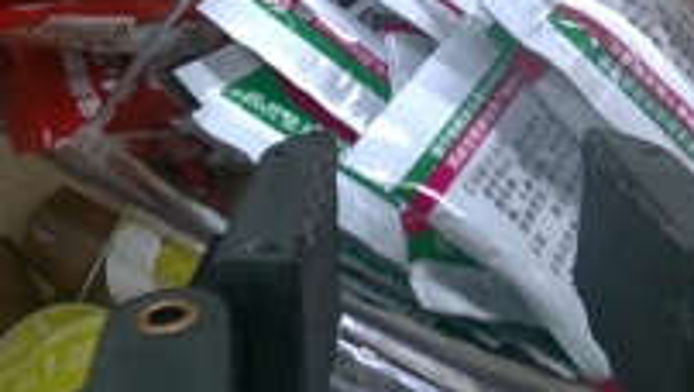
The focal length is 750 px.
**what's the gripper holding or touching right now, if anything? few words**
nothing gripped, jaws open

**Tell me if the white sachets at pixel [565, 118] is beyond 200 millimeters from the camera. Return JSON.**
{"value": false}

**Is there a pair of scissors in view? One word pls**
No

**Give me the direct distance from the white sachets at pixel [565, 118] to pixel [200, 153]. Report lengths in millimeters. Return JSON.**
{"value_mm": 80}

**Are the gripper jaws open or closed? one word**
Open

**Pixel [424, 1] and pixel [637, 201]: distance in millimeters? Return JSON.**
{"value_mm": 82}

**For my depth test, please say which of pixel [637, 201] and pixel [541, 328] is the farther object. Return JSON.**
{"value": "pixel [541, 328]"}

